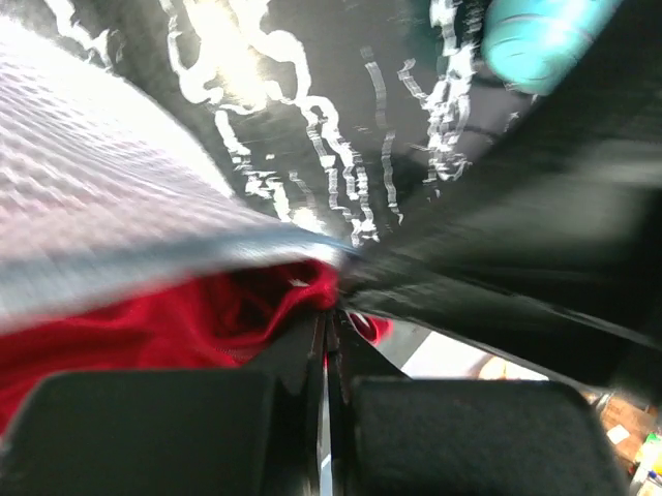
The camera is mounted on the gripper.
camera distance the point at (412, 113) minus the point at (317, 176)	0.039 metres
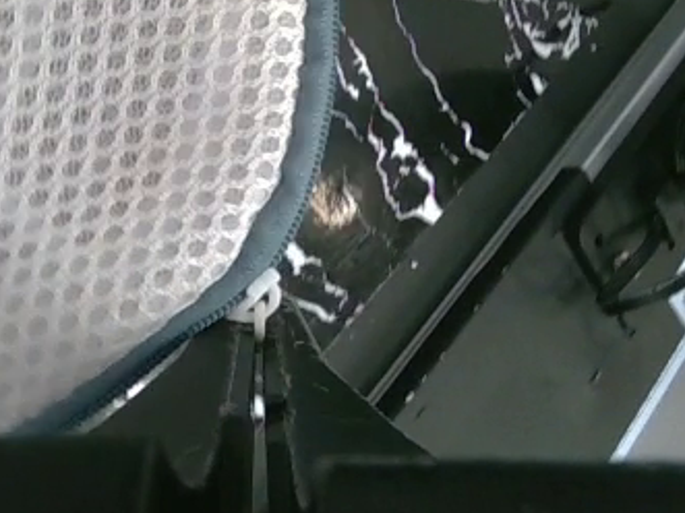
camera distance the point at (207, 3) minus the point at (294, 460)	0.044 metres
